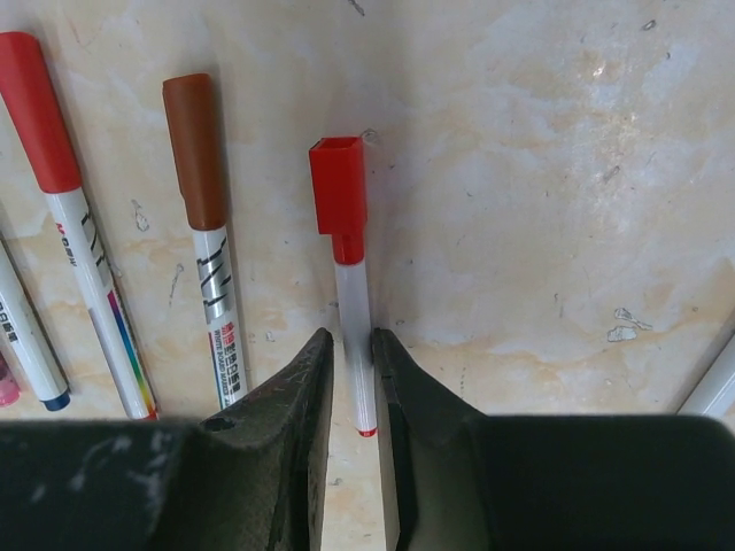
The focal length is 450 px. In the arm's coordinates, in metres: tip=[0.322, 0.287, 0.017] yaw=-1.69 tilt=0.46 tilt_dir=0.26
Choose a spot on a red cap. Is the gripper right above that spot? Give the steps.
Red cap: pixel (335, 157)
Where the gripper would land: (356, 340)
Gap right in the picture ≈ -0.002 m
Gap up in the picture ≈ 0.062 m
Picture right, in the arm's axes = (cos(yaw), sin(yaw)) = (cos(-1.69), sin(-1.69)) = (-0.119, -0.993)
Picture up, in the arm's axes = (-sin(yaw), cos(yaw)) = (0.993, -0.119)
Move = gap right * picture right + gap up * picture up = -0.002 * (-0.119, -0.993) + 0.062 * (0.993, -0.119) = (0.062, -0.005) m
Goal = tip + move = (0.322, 0.287) + (0.062, -0.005) = (0.384, 0.282) m
Distance to move = sqrt(0.062^2 + (-0.005)^2) = 0.062 m
Lined up (within 0.02 m)? 0.062 >= 0.02, so no
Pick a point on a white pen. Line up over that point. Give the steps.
White pen: pixel (18, 321)
Where the gripper would land: (356, 340)
Gap right in the picture ≈ -0.123 m
Gap up in the picture ≈ -0.004 m
Picture right, in the arm's axes = (cos(yaw), sin(yaw)) = (cos(-1.69), sin(-1.69)) = (-0.119, -0.993)
Picture up, in the arm's axes = (-sin(yaw), cos(yaw)) = (0.993, -0.119)
Move = gap right * picture right + gap up * picture up = -0.123 * (-0.119, -0.993) + (-0.004) * (0.993, -0.119) = (0.011, 0.123) m
Goal = tip + move = (0.322, 0.287) + (0.011, 0.123) = (0.333, 0.410) m
Distance to move = sqrt(0.011^2 + 0.123^2) = 0.123 m
Lined up before the move (within 0.02 m)? 0.123 >= 0.02, so no
